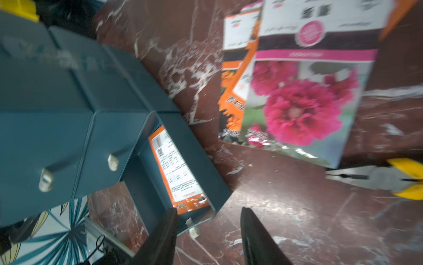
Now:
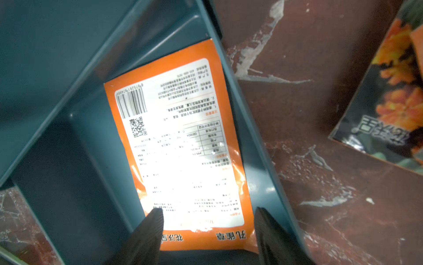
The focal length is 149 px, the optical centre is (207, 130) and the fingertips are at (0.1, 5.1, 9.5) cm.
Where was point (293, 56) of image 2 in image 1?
[205, 111]
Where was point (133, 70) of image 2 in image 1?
[156, 130]
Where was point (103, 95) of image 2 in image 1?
[148, 142]
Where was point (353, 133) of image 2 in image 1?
[223, 136]
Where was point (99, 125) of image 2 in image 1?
[147, 157]
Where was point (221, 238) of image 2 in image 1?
[198, 201]
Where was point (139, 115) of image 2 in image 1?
[160, 147]
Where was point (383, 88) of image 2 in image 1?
[226, 118]
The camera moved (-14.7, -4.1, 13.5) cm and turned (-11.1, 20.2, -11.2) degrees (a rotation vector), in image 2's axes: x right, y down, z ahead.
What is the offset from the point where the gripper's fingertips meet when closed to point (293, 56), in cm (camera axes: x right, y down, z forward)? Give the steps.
Match in image 1: (205, 111)
Lens distortion: small
With the camera's turn undone = (205, 111) rotated by (11.1, -20.2, 11.2) degrees = (156, 72)
Shift in x = 156 - 293 = -137 px
Pixels from centre = 156 - 207 = -51 px
Depth = (focal length * move right - pixels from centre * move ahead) / shift = (149 * (-14.7) - (-51) * 13.5) / (-137) = (-2190.3 - (-688.5)) / (-137) = -1501.8 / (-137) = 11.0 cm
Right of the camera ~ 6.4 cm
Down from the camera ~ -5.0 cm
From the fingertips = (right, down, depth) - fingertips = (6.4, -5.0, 11.0) - (0.1, 5.1, 9.5) = (6.3, -10.1, 1.5) cm
Between the fingers? no
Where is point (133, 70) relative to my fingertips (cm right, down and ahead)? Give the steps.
Match in image 1: (156, 130)
Lens distortion: small
With the camera's turn undone = (156, 130) rotated by (11.1, -20.2, 11.2) degrees = (88, 79)
Shift in x = 88 - 133 = -45 px
Pixels from centre = 88 - 207 = -119 px
Depth = (focal length * move right - pixels from centre * move ahead) / shift = (149 * (-14.7) - (-119) * 13.5) / (-45) = (-2190.3 - (-1606.5)) / (-45) = -583.8 / (-45) = 13.0 cm
Right of the camera ~ -6.4 cm
Down from the camera ~ -4.8 cm
From the fingertips = (right, down, depth) - fingertips = (-6.4, -4.8, 13.0) - (0.1, 5.1, 9.5) = (-6.5, -9.9, 3.5) cm
Between the fingers? no
